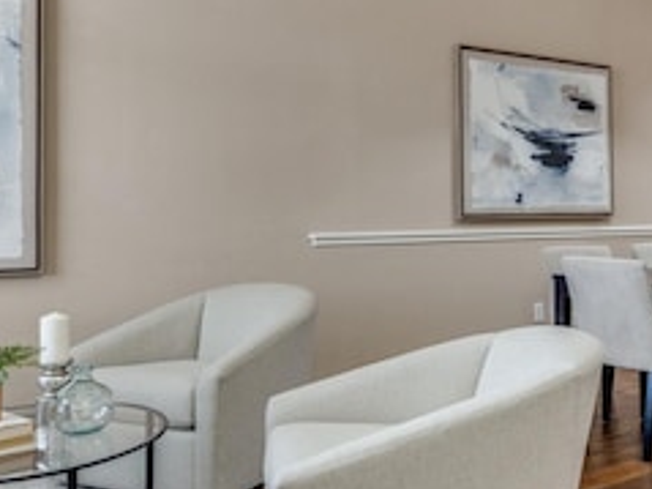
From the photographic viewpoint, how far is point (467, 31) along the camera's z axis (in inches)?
186

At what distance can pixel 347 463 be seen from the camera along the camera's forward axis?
1671mm

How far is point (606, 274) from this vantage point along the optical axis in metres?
3.25

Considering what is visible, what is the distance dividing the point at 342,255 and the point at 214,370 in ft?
5.10

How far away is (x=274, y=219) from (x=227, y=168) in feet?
1.09

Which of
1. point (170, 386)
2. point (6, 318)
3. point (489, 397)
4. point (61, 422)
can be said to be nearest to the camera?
point (489, 397)

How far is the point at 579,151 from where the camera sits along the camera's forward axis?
200 inches

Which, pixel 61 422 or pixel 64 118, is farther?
pixel 64 118

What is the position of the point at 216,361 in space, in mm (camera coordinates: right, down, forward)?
(-341, 390, 3009)

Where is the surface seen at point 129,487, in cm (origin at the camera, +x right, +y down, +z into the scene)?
(-62, 81, 308)

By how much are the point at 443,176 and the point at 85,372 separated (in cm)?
259

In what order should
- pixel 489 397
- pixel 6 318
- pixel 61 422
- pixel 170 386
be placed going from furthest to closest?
1. pixel 6 318
2. pixel 170 386
3. pixel 61 422
4. pixel 489 397

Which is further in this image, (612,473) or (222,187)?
(222,187)

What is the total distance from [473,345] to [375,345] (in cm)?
218

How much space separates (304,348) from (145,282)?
98 centimetres

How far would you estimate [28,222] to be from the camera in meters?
3.69

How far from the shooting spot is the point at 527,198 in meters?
4.92

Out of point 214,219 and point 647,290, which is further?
point 214,219

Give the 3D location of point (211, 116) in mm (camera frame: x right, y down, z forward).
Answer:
(-494, -590, 4058)

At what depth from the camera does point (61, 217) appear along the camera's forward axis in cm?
378

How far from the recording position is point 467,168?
4.72m

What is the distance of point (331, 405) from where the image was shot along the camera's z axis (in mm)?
2392

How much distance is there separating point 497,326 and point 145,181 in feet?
6.92
